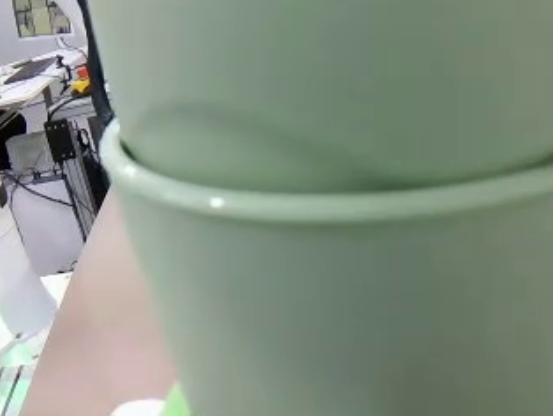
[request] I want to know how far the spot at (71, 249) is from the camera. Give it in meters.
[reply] I'd say 2.721 meters.
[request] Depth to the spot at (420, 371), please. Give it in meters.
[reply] Its depth is about 0.072 meters.
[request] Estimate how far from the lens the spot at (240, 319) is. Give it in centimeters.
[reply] It's about 7.4 centimeters away.
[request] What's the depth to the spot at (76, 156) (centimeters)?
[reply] Around 265.0 centimeters.
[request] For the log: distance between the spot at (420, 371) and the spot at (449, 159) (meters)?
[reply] It comes to 0.026 meters.
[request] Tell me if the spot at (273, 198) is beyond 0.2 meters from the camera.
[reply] no
